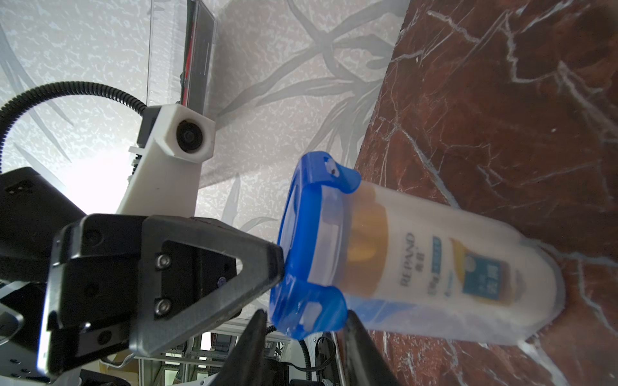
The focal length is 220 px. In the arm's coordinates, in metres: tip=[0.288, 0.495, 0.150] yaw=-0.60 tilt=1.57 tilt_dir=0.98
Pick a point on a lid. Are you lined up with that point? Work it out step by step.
Lid: pixel (307, 306)
Spot straight below the gripper: (303, 318)
Error right in the image: about 0.009 m
Error up in the image: about -0.001 m
Image right, in the arm's axes = (cos(yaw), sin(yaw)) = (cos(-0.60), sin(-0.60)) = (0.825, -0.565)
Image up, in the arm's axes = (-sin(yaw), cos(yaw)) = (0.565, 0.825)
Move = error right * image right + error up * image up = 0.009 * (0.825, -0.565) + (-0.001) * (0.565, 0.825) = (0.007, -0.006) m
Goal = tip + move = (0.288, 0.495) + (0.007, -0.006) = (0.295, 0.489) m
Distance to move = sqrt(0.007^2 + (-0.006)^2) = 0.009 m
Lined up (within 0.02 m)? 0.009 < 0.02, so yes
